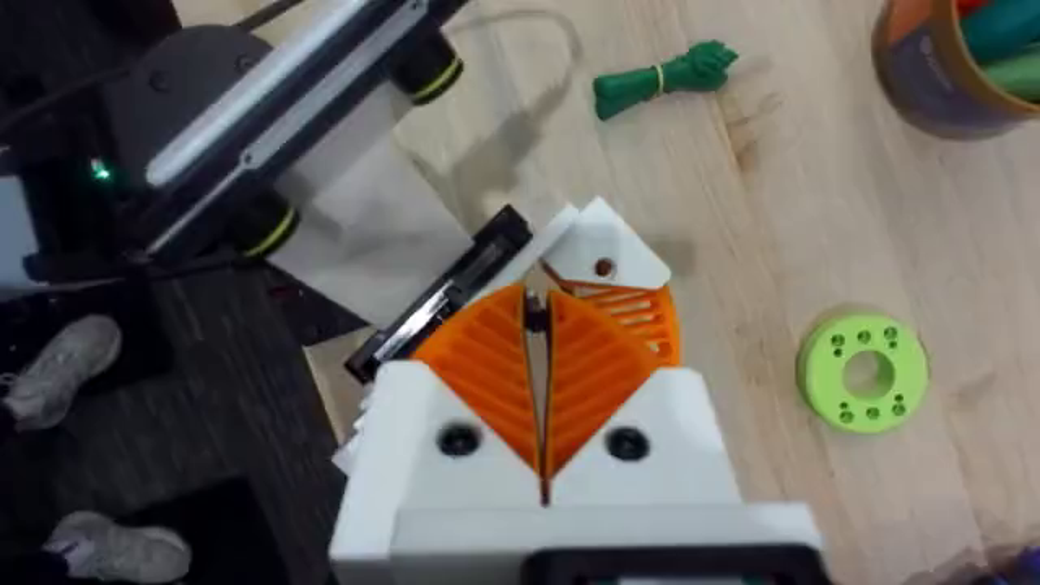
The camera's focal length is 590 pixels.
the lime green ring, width ~0.092 metres
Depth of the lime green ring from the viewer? ~0.431 metres
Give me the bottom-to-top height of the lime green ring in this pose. ~0.021 metres
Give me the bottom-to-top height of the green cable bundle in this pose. ~0.023 metres
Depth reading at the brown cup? ~0.390 metres
